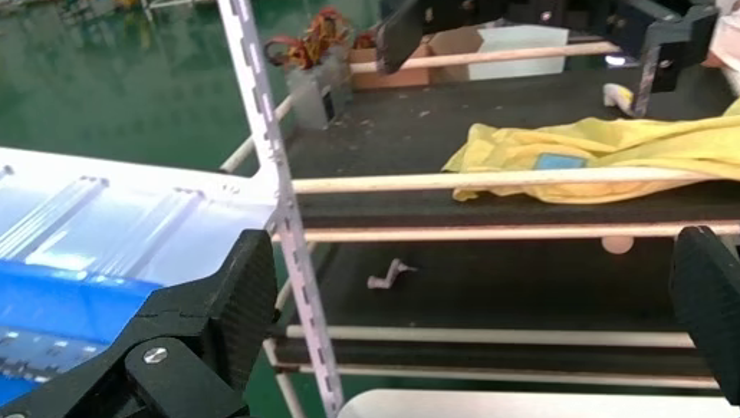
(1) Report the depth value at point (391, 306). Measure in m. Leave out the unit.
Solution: 1.473
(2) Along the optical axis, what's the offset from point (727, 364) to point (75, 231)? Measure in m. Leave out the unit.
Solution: 0.533
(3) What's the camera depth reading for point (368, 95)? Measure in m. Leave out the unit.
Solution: 1.776
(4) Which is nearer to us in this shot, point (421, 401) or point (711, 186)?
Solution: point (421, 401)
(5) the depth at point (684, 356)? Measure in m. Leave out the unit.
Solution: 1.210
